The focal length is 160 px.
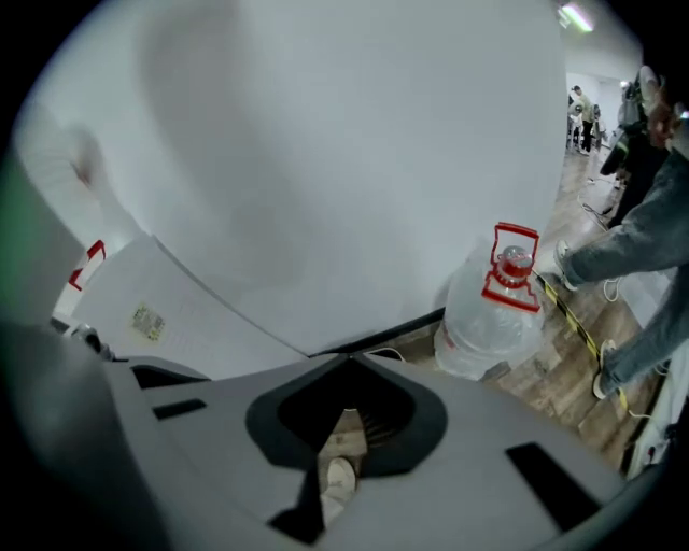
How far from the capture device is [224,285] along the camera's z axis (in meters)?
0.346

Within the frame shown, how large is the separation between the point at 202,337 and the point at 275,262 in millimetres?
251

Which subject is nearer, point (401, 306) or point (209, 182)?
point (209, 182)

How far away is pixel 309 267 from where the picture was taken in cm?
36.0

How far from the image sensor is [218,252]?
0.289 meters

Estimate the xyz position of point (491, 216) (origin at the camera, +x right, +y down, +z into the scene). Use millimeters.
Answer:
(391, -159, 335)

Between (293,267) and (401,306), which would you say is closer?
(293,267)

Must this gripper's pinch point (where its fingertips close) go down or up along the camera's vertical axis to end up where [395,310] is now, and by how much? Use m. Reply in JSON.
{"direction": "down", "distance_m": 0.070}

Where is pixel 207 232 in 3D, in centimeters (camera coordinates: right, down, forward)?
(-28.2, -8.6, 25.8)

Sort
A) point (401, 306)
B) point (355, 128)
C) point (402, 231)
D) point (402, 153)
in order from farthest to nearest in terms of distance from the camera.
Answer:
point (401, 306) → point (402, 231) → point (402, 153) → point (355, 128)

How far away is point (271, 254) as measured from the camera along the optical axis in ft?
1.050

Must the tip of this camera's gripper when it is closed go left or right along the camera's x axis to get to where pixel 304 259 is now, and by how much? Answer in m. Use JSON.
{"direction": "left", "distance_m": 0.087}

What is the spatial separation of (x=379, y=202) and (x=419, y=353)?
0.629m

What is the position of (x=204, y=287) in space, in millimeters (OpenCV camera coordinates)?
(-361, 31, 326)

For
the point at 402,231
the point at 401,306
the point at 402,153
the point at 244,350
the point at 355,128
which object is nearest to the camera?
the point at 355,128

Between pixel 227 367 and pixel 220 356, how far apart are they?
0.034 metres

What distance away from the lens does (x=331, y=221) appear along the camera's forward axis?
0.297 metres

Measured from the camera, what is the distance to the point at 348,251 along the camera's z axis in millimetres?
349

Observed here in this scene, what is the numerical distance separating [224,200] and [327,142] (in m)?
0.204

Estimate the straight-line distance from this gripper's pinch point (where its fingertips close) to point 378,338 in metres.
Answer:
0.609

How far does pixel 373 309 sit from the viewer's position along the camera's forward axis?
51.3cm

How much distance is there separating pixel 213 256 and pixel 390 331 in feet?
2.144

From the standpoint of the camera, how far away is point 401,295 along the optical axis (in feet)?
1.607

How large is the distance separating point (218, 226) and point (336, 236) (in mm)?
238

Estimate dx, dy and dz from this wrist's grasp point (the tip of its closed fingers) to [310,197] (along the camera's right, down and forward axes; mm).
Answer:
(-57, -190, 155)

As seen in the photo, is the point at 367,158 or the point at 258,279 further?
the point at 258,279

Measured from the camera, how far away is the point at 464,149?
0.224 meters
